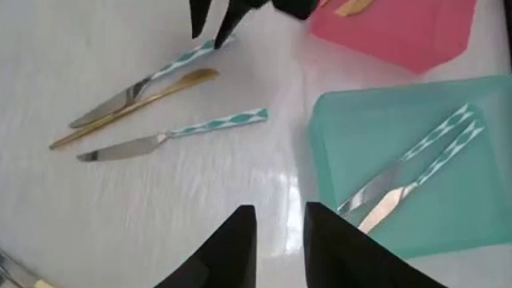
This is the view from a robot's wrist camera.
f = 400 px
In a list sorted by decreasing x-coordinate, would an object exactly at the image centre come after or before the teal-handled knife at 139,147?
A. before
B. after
A
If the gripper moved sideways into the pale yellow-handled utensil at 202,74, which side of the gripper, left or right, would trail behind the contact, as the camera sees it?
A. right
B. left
A
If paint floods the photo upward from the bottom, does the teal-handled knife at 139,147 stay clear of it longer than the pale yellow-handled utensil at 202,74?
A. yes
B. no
B
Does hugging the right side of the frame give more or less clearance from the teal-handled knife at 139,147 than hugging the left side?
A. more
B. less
A
